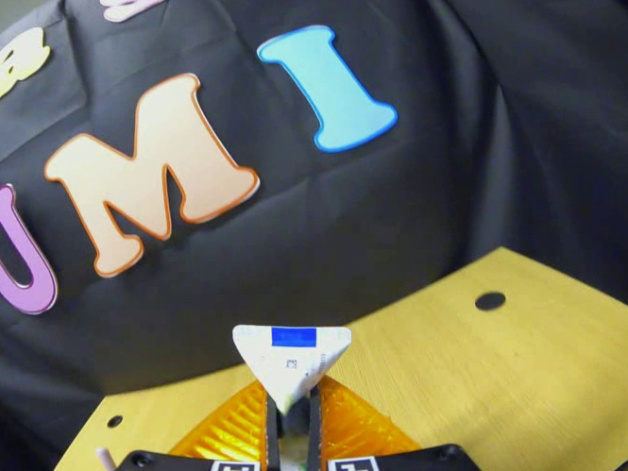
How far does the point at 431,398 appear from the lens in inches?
12.67

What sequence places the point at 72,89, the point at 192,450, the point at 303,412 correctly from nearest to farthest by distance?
the point at 192,450
the point at 303,412
the point at 72,89

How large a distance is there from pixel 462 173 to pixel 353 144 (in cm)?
25.1

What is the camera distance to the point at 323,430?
0.278ft

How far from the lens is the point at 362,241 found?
1.837ft

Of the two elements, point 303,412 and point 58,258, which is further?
point 58,258

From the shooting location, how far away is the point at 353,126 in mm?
517

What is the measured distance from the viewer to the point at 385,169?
538 mm

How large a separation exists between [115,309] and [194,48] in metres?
0.625

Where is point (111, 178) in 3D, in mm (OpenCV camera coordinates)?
(-369, -125, 458)

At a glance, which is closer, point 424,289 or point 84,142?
point 84,142

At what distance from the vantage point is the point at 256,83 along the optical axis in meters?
0.487

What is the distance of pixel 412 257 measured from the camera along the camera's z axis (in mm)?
585

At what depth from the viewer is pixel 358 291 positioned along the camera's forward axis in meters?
0.583

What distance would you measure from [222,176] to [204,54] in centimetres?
29.2

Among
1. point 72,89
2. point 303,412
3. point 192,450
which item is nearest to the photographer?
point 192,450

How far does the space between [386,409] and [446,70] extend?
0.733m

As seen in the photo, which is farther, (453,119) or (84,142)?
(453,119)

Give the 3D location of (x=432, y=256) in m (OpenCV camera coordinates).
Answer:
(0.249, 0.047, 0.595)

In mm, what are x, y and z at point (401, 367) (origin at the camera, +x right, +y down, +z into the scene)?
(138, 226, 408)

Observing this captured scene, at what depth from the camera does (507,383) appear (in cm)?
27.8

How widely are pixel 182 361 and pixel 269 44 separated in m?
0.769

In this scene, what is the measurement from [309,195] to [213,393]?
48.0cm
